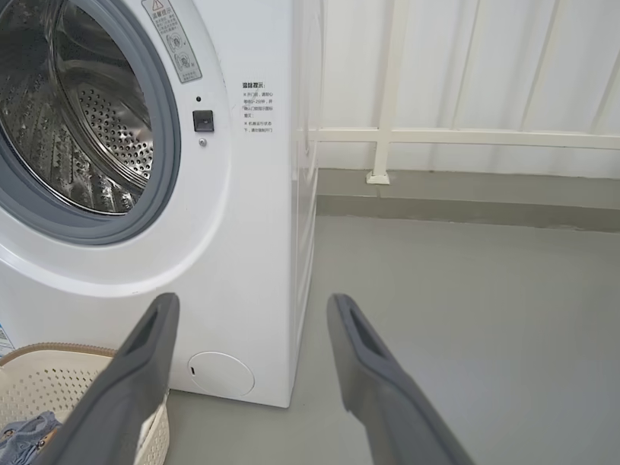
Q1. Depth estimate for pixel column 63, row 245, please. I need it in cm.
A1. 47.0

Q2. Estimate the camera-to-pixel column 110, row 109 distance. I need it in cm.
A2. 69.7

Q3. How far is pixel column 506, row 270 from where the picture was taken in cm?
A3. 97.5

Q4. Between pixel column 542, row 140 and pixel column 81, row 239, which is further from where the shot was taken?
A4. pixel column 542, row 140

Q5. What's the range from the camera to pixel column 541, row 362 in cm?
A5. 71.6

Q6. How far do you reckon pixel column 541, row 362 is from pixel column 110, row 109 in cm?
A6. 91.9

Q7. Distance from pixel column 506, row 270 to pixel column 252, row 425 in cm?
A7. 71.1

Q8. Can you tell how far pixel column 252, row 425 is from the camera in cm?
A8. 55.9

